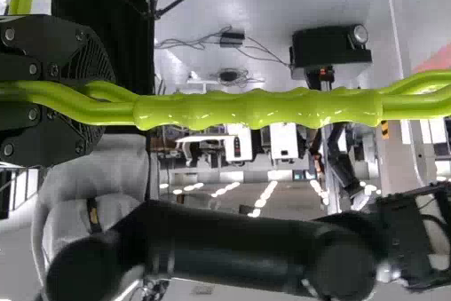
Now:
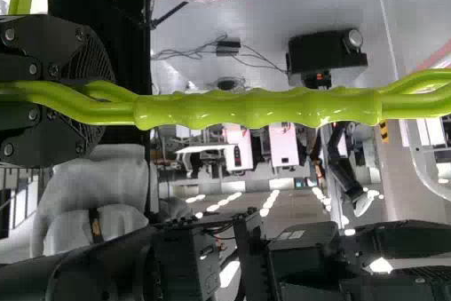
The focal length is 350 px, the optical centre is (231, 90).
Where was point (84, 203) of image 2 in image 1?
[83, 193]
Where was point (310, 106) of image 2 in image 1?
moved
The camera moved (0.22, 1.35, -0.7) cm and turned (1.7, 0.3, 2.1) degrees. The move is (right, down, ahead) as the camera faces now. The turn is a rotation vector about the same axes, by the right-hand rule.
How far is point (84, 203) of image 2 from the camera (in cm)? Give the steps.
Same point in image 1: (83, 193)
Lens distortion: small
With the camera's turn undone = (83, 193) rotated by (-1.7, -0.3, -2.1) degrees = (84, 210)
Shift in y = 210 - 203 = 7 px, too small to triangulate
Depth ≈ 103.1 cm
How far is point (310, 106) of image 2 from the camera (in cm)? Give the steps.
Same point in image 1: it moved, so can't triangulate
Depth ≈ 13.1 cm
